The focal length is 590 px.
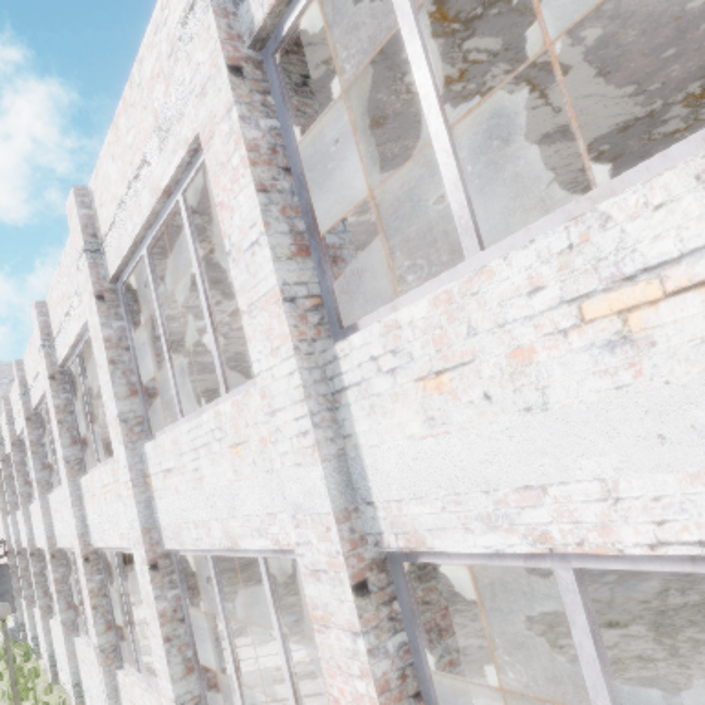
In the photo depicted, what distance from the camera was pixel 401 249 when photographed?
10.5 metres

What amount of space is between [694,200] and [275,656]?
11.4 meters

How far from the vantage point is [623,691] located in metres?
6.89

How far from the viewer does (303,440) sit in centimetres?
373

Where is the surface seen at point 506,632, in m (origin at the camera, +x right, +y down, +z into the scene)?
(2.52, 4.64, 9.56)

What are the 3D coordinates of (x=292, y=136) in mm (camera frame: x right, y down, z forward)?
(-420, -1462, 4045)

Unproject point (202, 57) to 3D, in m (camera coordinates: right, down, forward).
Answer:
(-1.09, -2.11, 4.28)

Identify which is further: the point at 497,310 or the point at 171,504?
the point at 171,504

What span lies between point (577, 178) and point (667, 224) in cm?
791

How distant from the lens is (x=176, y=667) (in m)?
6.87

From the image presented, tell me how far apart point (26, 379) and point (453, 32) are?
14.0m

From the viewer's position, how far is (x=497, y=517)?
109 inches

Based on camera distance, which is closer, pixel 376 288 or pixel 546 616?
pixel 546 616

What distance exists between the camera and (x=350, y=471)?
12.1 ft

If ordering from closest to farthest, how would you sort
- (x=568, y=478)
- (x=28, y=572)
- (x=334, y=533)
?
(x=568, y=478) → (x=334, y=533) → (x=28, y=572)

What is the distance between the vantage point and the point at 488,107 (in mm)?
6423

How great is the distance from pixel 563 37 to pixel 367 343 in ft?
13.1

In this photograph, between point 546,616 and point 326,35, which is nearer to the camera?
point 326,35

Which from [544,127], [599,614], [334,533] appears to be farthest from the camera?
[599,614]

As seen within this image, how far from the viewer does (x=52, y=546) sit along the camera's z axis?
1417 centimetres

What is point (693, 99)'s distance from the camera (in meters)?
7.57

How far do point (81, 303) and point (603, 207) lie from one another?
8534mm

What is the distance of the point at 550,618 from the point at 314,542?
769 centimetres
